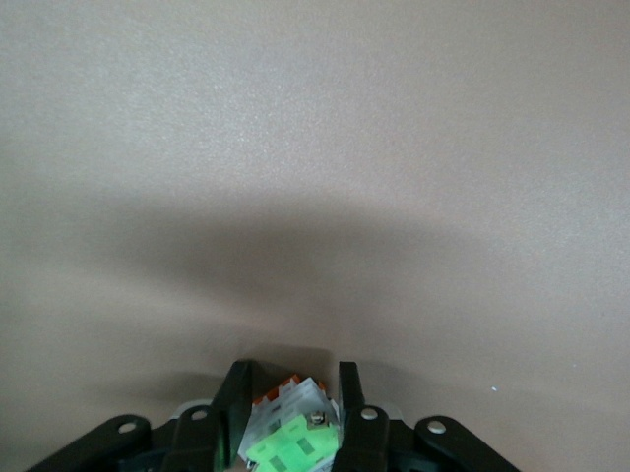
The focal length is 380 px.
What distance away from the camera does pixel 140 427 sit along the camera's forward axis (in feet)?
0.354

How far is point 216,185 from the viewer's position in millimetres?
144

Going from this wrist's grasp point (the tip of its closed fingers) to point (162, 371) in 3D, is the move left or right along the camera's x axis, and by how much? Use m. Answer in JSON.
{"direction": "left", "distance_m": 0.053}

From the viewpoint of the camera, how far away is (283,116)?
5.61 inches

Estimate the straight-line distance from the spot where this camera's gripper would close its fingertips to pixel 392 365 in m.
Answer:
0.043

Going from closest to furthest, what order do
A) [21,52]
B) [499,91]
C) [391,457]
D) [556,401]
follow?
[391,457] → [21,52] → [499,91] → [556,401]

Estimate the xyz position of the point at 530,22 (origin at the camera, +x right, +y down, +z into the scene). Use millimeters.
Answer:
(82, -85, 147)

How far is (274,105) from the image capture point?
5.57 inches

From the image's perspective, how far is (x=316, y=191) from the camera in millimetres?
149

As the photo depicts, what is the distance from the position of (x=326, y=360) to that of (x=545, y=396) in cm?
10.8

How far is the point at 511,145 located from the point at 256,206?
0.349 feet

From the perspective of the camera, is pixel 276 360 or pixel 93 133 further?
pixel 276 360

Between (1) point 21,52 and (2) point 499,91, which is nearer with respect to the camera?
(1) point 21,52

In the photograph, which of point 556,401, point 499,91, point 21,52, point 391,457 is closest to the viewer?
point 391,457

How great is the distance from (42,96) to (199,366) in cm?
11.5

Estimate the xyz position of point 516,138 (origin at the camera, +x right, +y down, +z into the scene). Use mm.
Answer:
(81, -42, 155)

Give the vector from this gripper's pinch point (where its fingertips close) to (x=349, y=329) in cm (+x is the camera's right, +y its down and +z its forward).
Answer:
(2.4, -2.4, -0.3)

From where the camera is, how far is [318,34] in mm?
139

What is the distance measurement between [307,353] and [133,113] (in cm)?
11.5

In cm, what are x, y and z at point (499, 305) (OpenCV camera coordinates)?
(8.0, 2.9, 16.8)

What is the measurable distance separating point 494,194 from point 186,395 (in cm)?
15.3

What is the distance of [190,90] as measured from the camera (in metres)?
0.137

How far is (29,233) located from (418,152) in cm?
15.0

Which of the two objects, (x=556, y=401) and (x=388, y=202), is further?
(x=556, y=401)

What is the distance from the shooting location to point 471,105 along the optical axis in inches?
5.91

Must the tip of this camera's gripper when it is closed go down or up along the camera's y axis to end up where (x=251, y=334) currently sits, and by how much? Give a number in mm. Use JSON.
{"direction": "up", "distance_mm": 24}

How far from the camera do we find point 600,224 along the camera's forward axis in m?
0.167
